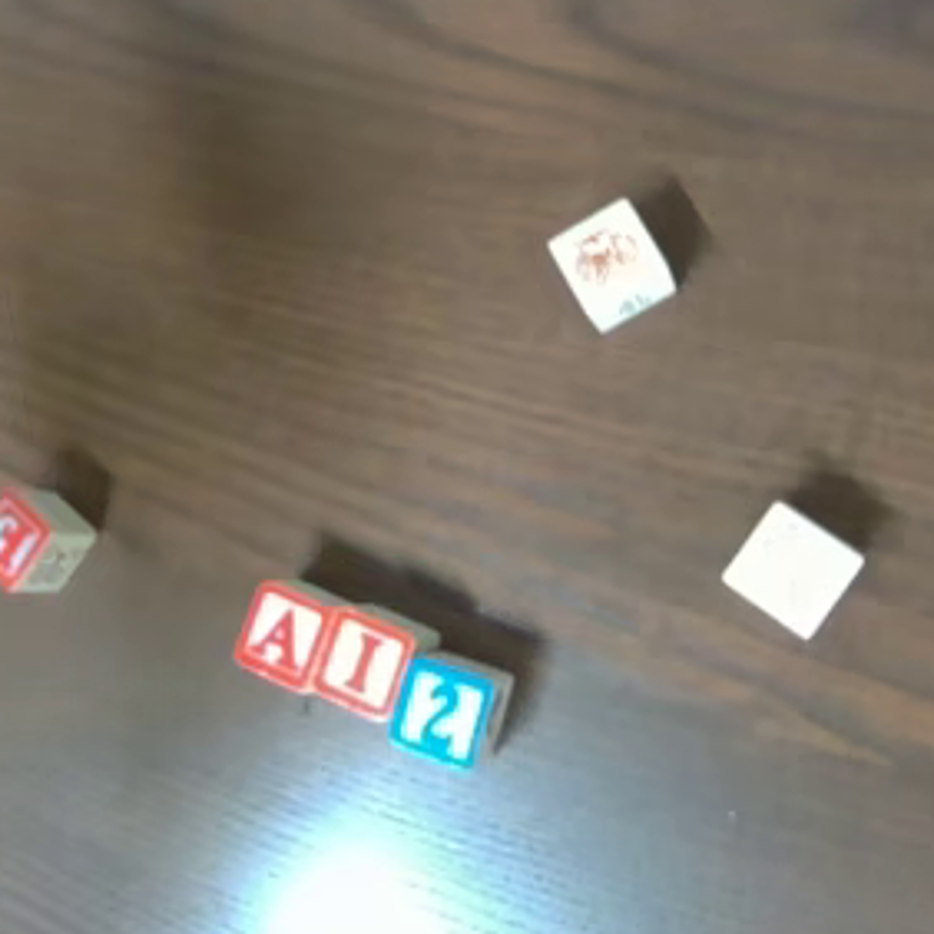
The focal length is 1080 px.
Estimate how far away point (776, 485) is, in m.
0.35
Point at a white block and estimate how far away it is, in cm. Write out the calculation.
Location: (793, 571)
Edges: (750, 540), (837, 601)
Size in pixels = √((837 - 750)² + (601 - 540)²) = 106 px
Physical size ≈ 3.0 cm
Distance = focal length × physical size / size in pixels = 1080 × 3.0 / 106 = 30.6 cm
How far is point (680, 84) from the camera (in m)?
0.39
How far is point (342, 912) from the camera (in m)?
0.38
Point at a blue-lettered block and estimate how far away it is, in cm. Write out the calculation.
Location: (452, 700)
Edges: (434, 759), (466, 662)
Size in pixels = √((466 - 434)² + (759 - 662)²) = 102 px
Physical size ≈ 3.3 cm
Distance = focal length × physical size / size in pixels = 1080 × 3.3 / 102 = 34.9 cm
